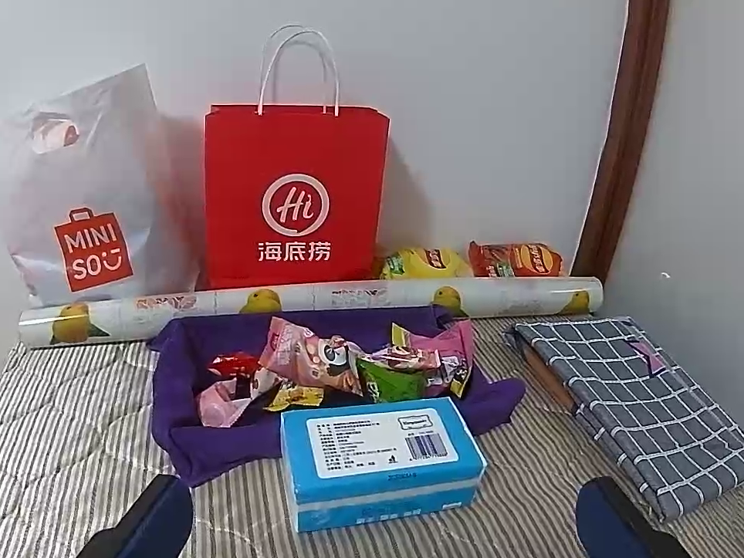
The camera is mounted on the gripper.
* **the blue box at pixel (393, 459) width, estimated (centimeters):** 9.9
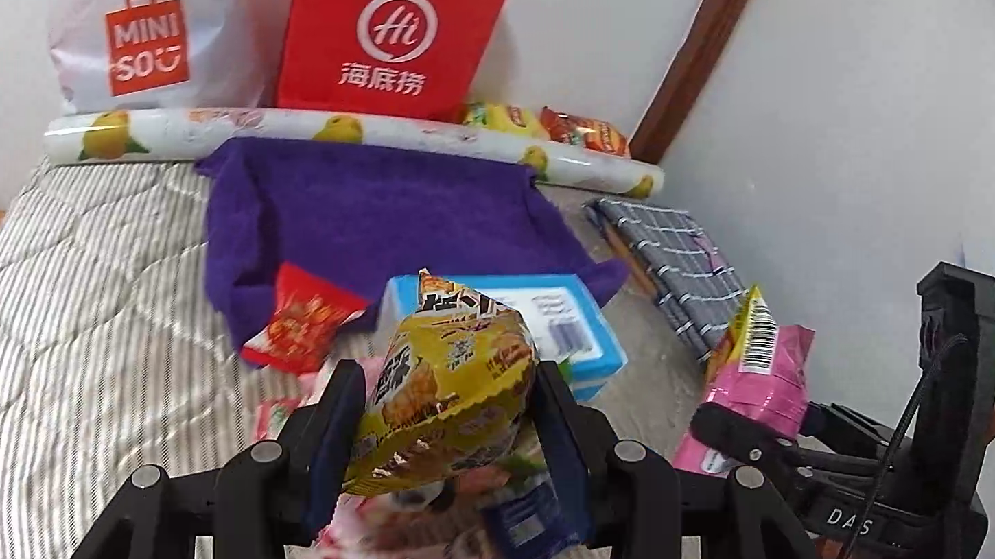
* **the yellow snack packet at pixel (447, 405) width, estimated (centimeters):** 4.0
